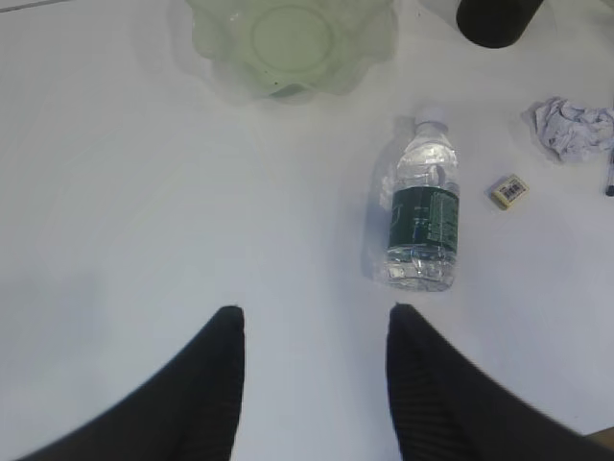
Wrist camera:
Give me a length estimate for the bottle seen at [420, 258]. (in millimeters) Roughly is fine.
176 mm
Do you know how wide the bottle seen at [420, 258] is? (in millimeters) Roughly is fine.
56 mm
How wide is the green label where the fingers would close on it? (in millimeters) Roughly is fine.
56 mm
